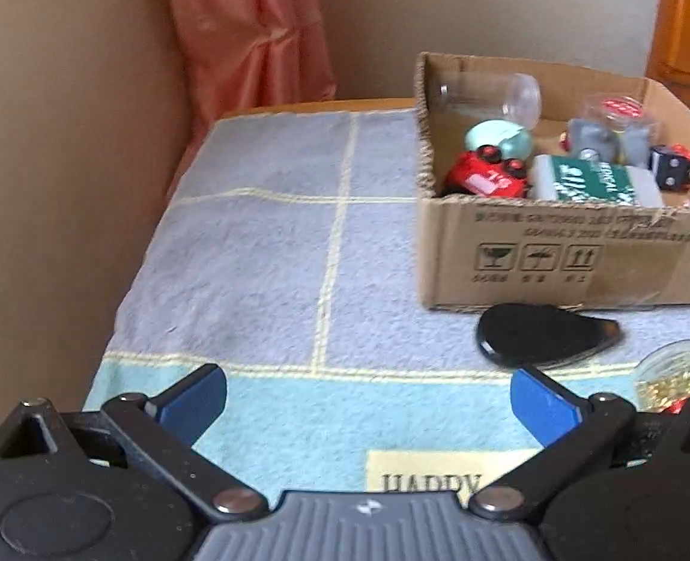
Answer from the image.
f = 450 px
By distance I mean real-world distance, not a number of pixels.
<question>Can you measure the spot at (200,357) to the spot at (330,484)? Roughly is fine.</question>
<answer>Around 4 inches, point to point.</answer>
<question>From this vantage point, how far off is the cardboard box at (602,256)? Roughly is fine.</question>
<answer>8 inches.</answer>
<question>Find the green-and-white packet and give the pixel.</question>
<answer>(592,185)</answer>
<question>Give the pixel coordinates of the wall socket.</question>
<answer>I can't find the wall socket in this picture.</answer>
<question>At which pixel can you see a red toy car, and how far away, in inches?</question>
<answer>(483,175), 11 inches</answer>
